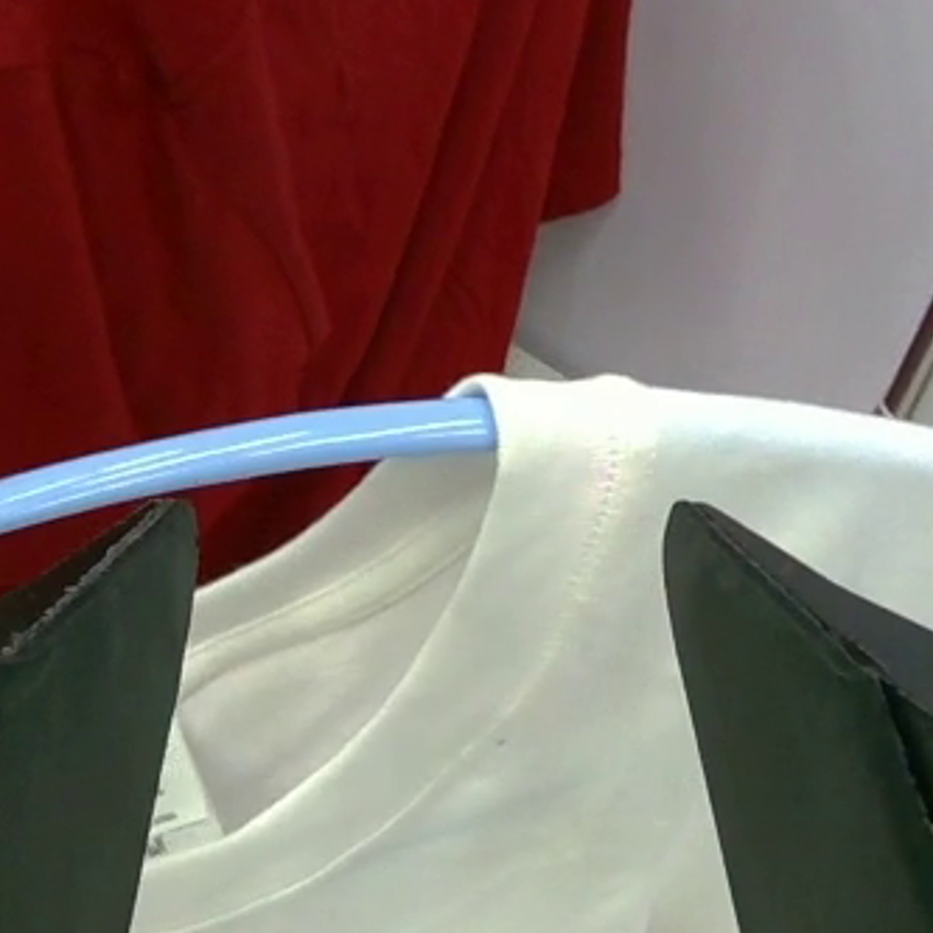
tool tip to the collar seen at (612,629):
6 cm
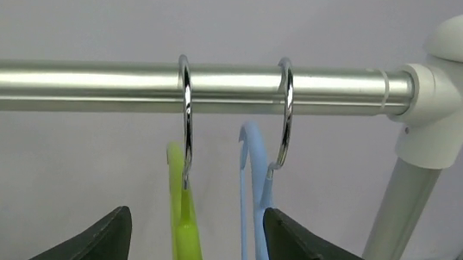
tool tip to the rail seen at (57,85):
8 cm
